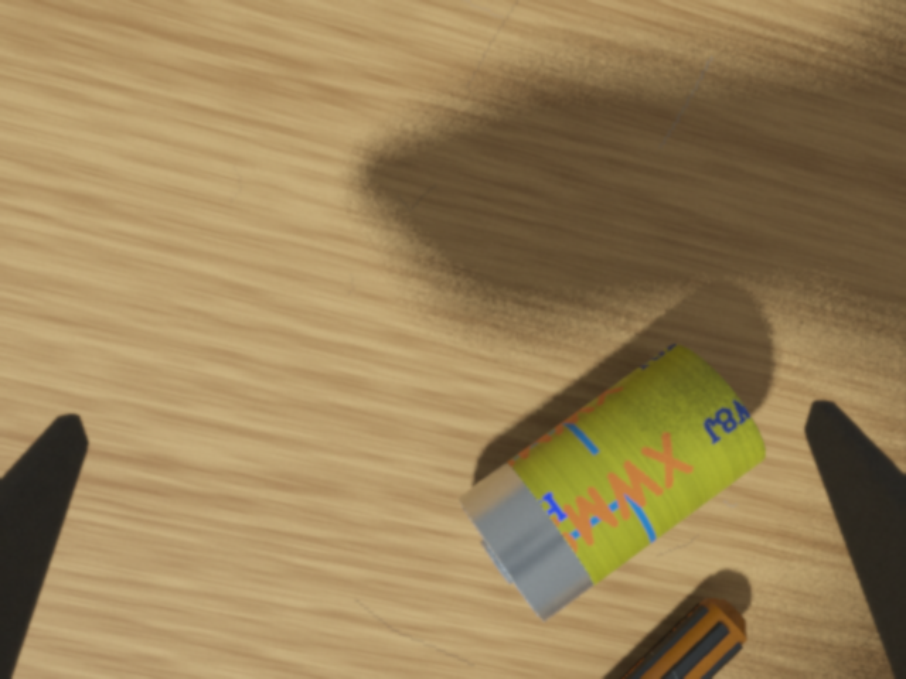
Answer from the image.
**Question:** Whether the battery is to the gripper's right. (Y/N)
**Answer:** Y

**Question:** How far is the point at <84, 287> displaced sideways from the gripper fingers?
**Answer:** 3.2 inches to the left

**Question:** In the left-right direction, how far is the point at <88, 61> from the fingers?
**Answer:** 3.1 inches to the left

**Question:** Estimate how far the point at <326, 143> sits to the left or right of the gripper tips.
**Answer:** 1.1 inches to the left

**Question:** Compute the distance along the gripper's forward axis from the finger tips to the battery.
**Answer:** 1.4 inches

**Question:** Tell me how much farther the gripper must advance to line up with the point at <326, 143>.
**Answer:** 3.9 inches

